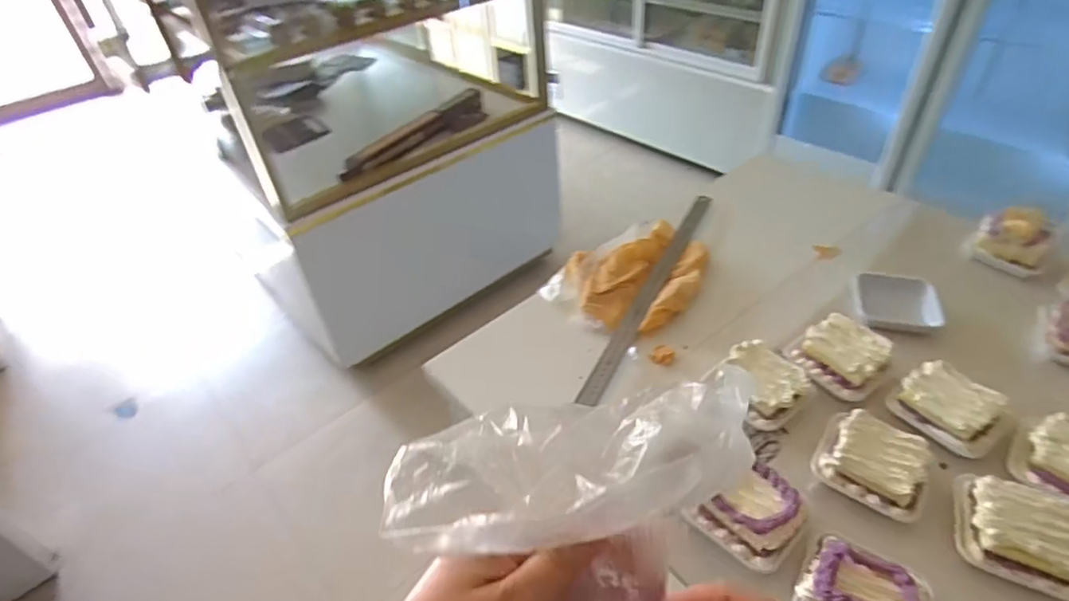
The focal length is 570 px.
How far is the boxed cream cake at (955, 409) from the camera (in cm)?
60.9
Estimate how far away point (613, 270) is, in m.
0.81
